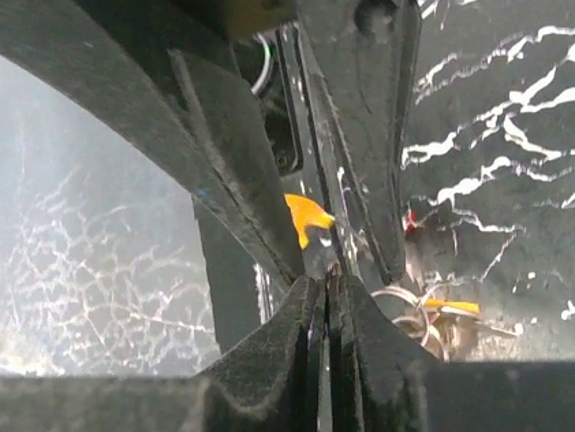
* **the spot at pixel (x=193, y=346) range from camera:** 17.9 inches
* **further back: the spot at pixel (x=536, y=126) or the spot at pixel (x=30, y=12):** The spot at pixel (x=536, y=126)
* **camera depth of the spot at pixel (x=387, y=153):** 4.5 inches
